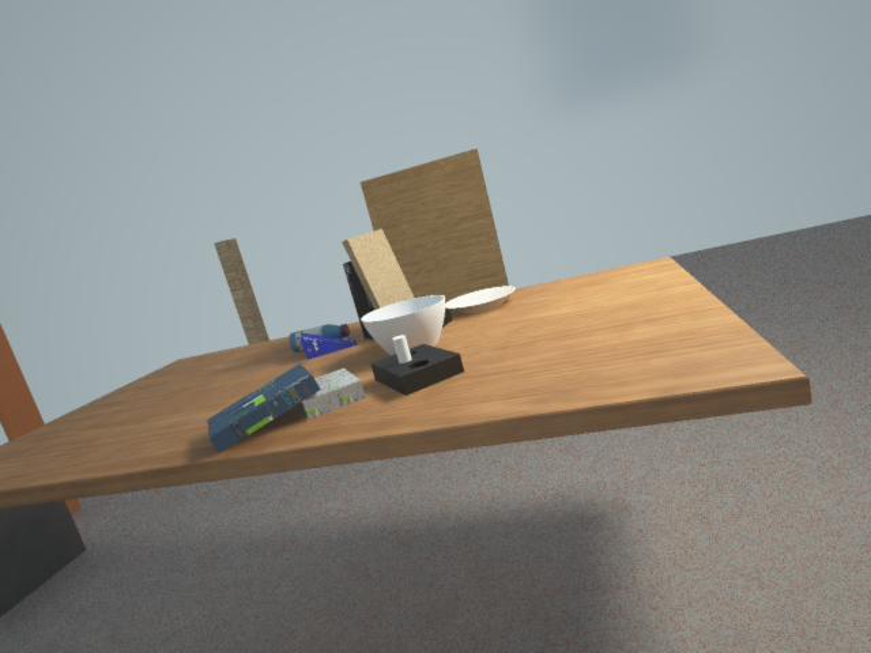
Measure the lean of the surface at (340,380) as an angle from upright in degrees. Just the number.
89
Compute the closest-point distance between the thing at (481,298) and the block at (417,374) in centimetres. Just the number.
26.9
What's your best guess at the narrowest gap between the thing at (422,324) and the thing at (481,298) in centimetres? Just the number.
11.0
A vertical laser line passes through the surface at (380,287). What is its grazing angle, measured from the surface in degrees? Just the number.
11
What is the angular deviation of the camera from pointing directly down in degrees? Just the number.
78
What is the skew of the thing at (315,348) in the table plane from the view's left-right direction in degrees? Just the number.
12
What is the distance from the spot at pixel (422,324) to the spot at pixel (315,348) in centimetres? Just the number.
31.7
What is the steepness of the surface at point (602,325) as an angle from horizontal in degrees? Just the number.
0
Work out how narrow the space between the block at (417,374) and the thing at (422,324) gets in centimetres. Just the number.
4.9
